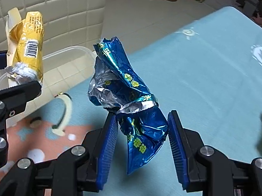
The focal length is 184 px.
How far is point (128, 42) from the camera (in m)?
1.49
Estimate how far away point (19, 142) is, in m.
0.14
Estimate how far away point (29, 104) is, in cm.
48.7
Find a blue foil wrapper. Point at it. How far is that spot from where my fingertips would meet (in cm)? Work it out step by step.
Where the fingertips would meet: pixel (144, 123), depth ≈ 12.9 cm
Blue foil wrapper: pixel (131, 102), depth ≈ 11.4 cm
Forward = object depth − fingertip depth = 11.4 − 12.9 = -1.5 cm
Right of the fingertips ≈ -0.8 cm
Down from the fingertips ≈ -1.8 cm
Total distance = √(forward² + right² + down²) = √((-1.5)² + (-0.8)² + (-1.8)²) = 2.5 cm
